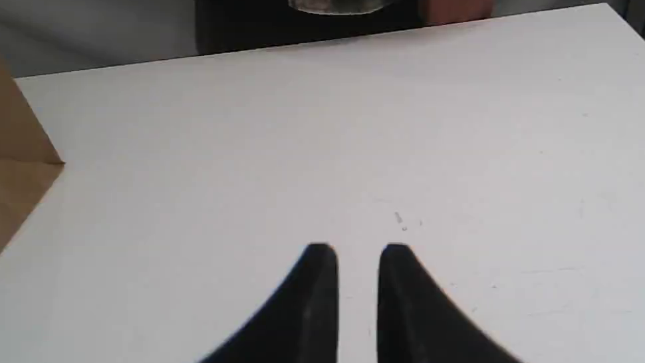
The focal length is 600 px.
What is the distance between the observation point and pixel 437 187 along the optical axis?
418mm

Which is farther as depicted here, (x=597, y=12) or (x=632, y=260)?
(x=597, y=12)

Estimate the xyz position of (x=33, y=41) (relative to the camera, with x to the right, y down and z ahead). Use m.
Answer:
(-0.395, -0.193, 0.849)

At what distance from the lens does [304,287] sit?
0.097 meters

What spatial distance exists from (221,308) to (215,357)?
0.296 m

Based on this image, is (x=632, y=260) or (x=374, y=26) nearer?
(x=632, y=260)

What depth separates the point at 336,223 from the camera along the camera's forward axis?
40.7cm

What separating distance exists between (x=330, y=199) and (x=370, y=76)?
178mm

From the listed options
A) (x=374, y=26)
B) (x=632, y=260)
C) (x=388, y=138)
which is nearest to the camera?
(x=632, y=260)

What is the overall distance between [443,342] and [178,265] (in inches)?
13.46

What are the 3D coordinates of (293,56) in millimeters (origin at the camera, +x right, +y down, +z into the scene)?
(-30, -130, 623)

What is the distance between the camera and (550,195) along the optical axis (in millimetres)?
391

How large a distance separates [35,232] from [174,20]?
1.557ft

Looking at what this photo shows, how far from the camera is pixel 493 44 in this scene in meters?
0.570

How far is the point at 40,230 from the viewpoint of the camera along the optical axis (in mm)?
459

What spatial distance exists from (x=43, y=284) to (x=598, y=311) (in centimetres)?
33.8

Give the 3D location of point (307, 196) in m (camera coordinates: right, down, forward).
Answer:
(-0.011, 0.011, 0.434)

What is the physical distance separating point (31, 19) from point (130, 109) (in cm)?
35.7

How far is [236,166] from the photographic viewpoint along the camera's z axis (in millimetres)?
480

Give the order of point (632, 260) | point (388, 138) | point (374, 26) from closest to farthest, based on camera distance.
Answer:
point (632, 260)
point (388, 138)
point (374, 26)

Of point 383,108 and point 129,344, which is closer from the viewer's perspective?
point 129,344

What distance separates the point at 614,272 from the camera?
13.15 inches

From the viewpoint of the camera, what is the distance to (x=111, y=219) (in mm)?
454
